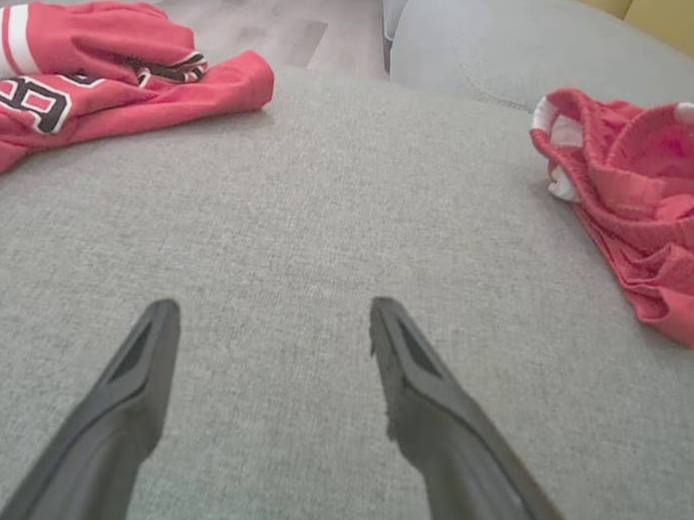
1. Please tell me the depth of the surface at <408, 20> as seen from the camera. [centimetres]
approximately 133.7 cm
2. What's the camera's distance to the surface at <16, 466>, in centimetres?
approximately 12.5 cm
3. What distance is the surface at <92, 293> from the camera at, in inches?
approximately 6.7 in
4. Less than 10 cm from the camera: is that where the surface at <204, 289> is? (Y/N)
N
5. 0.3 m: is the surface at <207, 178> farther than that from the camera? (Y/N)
N
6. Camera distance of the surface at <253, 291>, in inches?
approximately 7.4 in
